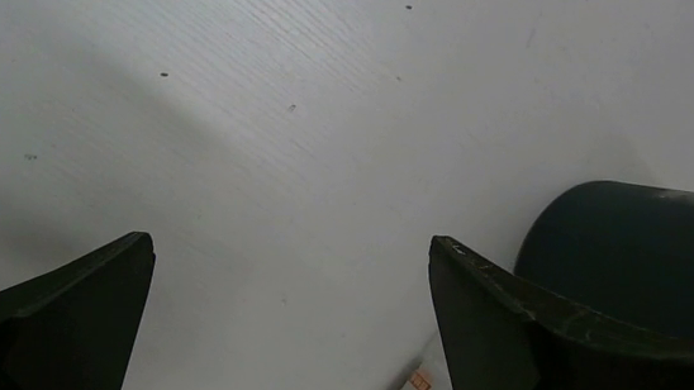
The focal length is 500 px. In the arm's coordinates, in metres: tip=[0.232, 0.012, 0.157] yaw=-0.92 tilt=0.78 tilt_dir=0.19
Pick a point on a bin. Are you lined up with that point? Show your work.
Bin: at (619, 243)
Where the gripper would land if lowered straight down: (194, 172)
Error right in the picture ≈ 0.262 m
Error up in the picture ≈ -0.054 m
Picture right, in the arm's axes = (cos(yaw), sin(yaw)) = (cos(-0.92), sin(-0.92)) = (0.606, -0.796)
Picture up, in the arm's axes = (-sin(yaw), cos(yaw)) = (0.796, 0.606)
Move = error right · picture right + error up · picture up = 0.262 · (0.606, -0.796) + (-0.054) · (0.796, 0.606) = (0.116, -0.241) m
Goal = tip + move = (0.232, 0.012) + (0.116, -0.241) = (0.348, -0.229) m
Distance to move = √(0.116² + (-0.241)²) = 0.267 m
Lined up (within 0.02 m)? 0.267 ≥ 0.02, so no
